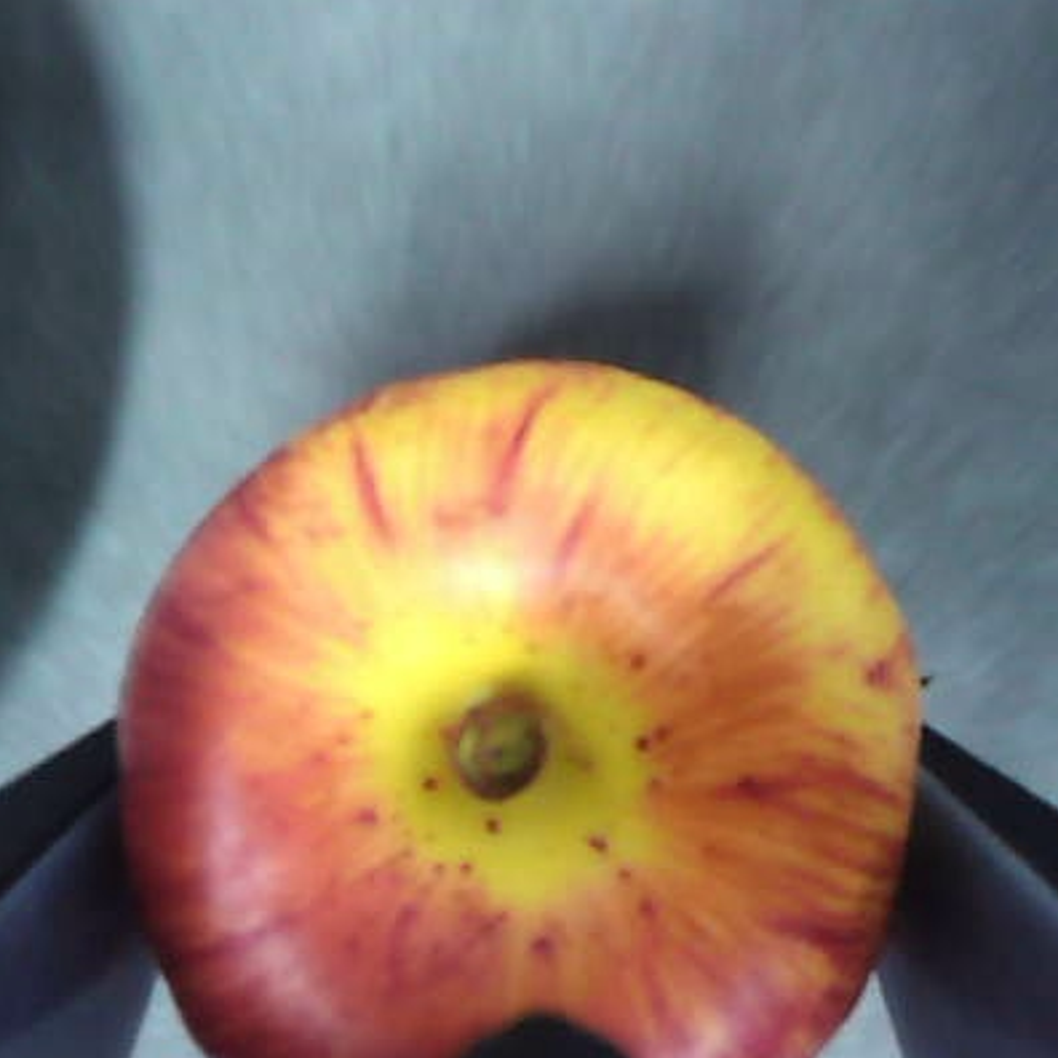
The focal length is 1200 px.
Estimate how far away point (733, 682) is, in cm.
8.7
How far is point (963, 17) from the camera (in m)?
0.16
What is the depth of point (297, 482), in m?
0.09
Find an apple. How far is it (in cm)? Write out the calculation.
Pixel: (522, 695)
Opposite edges: (121, 742), (917, 742)
Span in the image = 917 - 121 = 796 px
True span ~ 6.3 cm
Distance from the camera = focal length * true span / span in the image = 1200 * 6.3 / 796 = 9.5 cm
